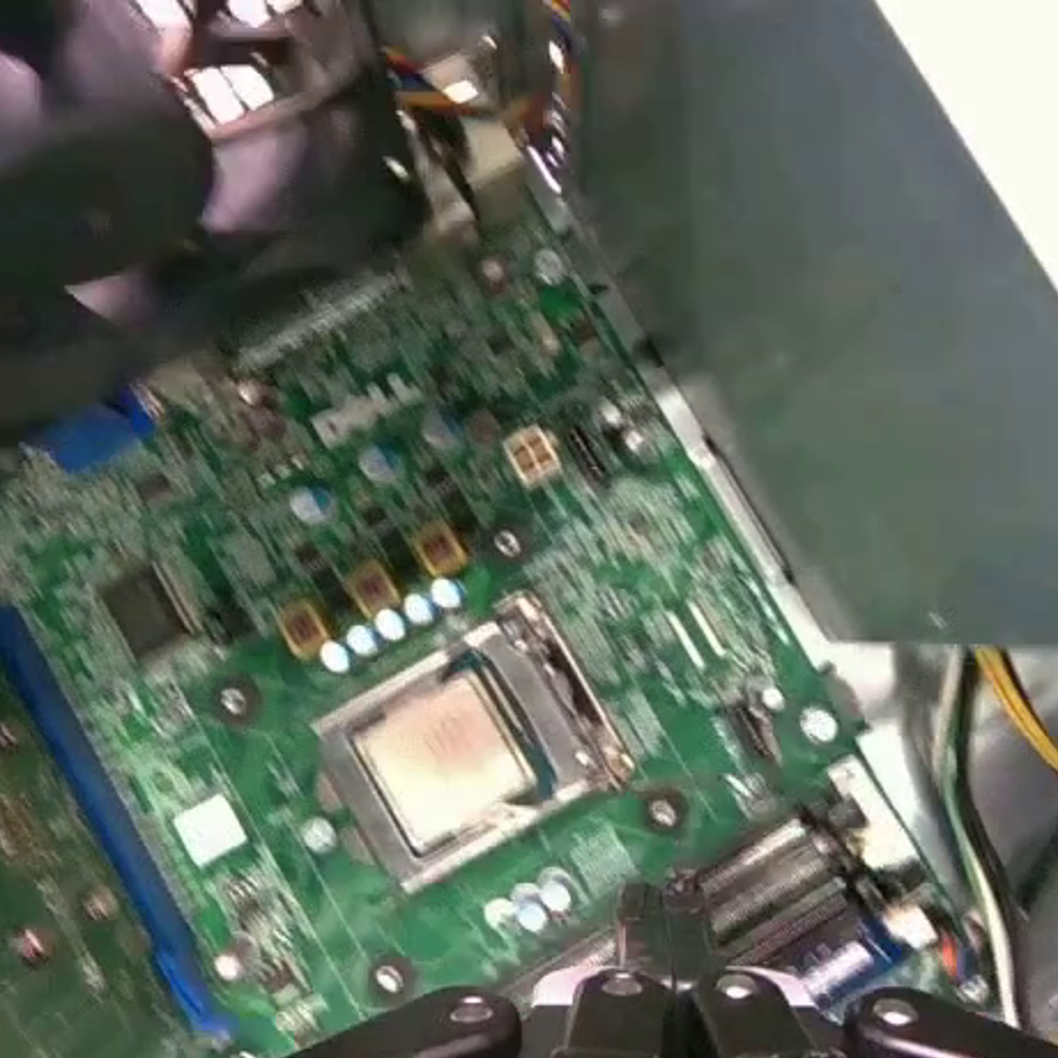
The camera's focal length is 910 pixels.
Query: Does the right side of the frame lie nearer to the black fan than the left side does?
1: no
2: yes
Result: 1
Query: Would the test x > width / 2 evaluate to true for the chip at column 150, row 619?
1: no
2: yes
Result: 1
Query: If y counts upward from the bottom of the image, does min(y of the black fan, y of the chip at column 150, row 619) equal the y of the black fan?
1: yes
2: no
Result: 2
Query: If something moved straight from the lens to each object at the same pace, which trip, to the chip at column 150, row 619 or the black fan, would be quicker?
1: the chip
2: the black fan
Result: 2
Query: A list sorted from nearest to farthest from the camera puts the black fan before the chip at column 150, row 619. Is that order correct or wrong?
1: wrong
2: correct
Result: 2
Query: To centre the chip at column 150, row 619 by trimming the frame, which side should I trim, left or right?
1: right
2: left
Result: 1
